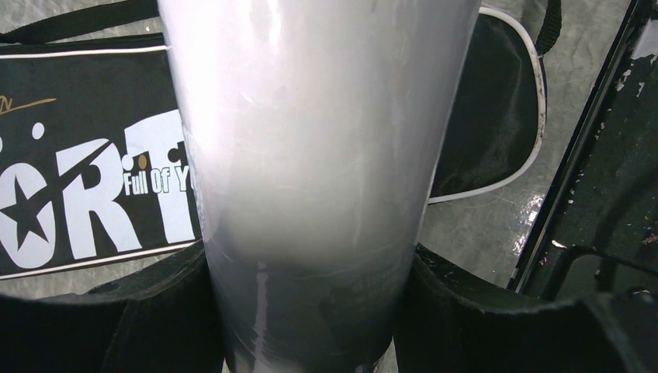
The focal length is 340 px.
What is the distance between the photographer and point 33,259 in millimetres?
329

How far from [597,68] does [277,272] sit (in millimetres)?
208

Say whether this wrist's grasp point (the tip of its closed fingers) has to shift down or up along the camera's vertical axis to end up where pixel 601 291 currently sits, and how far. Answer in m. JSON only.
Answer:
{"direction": "down", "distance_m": 0.038}

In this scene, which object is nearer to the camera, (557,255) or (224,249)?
(224,249)

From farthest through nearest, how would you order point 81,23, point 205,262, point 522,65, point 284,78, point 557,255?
1. point 81,23
2. point 557,255
3. point 522,65
4. point 205,262
5. point 284,78

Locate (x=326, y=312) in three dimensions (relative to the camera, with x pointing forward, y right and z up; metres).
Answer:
(0.076, 0.000, -0.028)

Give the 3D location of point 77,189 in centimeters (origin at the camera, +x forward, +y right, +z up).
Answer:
(30.2, -22.8, -0.1)

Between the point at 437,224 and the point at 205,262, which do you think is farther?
the point at 437,224

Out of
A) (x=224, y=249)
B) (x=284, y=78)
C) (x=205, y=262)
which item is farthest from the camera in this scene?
(x=205, y=262)

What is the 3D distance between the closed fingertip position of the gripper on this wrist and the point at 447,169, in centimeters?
8.9

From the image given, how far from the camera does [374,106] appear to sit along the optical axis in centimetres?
5.5

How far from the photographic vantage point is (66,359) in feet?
0.17

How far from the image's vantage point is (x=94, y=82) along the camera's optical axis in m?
0.29

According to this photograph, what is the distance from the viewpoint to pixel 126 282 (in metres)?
0.08

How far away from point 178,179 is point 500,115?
22.6cm

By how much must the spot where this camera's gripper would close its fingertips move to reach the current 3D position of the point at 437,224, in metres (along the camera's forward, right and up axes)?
(0.064, 0.076, -0.005)

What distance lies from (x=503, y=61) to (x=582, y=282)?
5.01 inches

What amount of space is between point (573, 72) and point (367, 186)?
18.8 cm

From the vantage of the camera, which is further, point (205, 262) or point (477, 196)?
point (477, 196)

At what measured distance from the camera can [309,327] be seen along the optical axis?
0.08 meters

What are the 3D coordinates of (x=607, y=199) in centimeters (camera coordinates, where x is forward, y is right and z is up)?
(18.1, 15.3, -0.6)

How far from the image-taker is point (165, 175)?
0.26 m

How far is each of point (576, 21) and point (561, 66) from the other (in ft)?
0.08

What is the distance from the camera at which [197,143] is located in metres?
0.06

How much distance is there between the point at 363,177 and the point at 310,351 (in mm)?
48

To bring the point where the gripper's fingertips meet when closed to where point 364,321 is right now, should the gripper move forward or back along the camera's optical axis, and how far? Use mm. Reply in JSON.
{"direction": "back", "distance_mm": 66}

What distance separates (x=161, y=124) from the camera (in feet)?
0.87
